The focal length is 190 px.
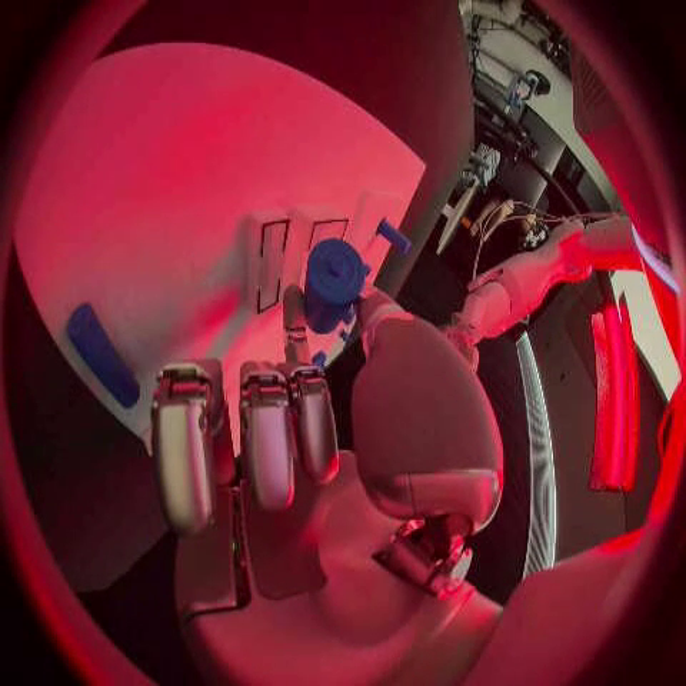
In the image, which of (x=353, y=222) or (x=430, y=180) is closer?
(x=353, y=222)

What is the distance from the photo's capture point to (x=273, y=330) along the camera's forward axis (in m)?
0.181

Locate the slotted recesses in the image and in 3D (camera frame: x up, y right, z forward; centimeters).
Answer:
(272, 263), at (4.0, -4.1, 11.3)

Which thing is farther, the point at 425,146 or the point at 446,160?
the point at 446,160

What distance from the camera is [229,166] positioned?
6.7 cm

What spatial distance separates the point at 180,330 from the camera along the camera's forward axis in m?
0.093

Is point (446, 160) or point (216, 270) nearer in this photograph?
point (216, 270)

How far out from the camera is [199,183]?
6.1cm

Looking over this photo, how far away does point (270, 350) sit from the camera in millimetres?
197

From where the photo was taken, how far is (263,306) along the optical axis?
13.1 centimetres

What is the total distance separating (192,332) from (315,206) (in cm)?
10.7

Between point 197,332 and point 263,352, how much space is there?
0.278ft

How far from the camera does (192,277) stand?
8.4cm

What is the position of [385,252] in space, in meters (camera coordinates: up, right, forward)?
(0.126, 0.081, 0.316)

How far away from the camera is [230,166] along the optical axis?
0.068 metres

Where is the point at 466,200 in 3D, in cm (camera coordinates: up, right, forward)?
(92.3, 104.4, 120.5)

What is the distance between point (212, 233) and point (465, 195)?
181.1 centimetres

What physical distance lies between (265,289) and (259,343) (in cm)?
6.5
